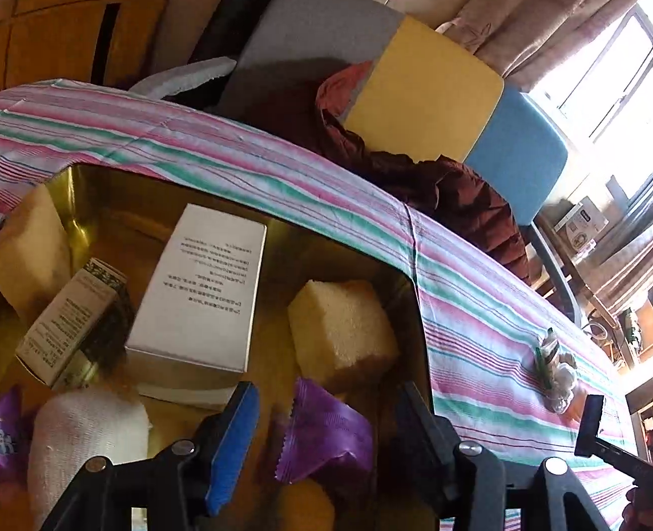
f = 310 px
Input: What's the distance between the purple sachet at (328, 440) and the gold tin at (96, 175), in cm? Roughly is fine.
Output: It comes to 23 cm.
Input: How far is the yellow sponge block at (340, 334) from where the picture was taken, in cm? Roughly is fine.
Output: It's 17 cm away.
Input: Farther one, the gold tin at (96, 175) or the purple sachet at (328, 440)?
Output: It would be the gold tin.
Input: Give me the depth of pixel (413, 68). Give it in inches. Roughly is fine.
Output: Approximately 30 in.
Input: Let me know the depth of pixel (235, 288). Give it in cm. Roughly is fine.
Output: Looks like 14 cm.
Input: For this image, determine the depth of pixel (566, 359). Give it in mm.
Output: Somewhere near 359 mm.
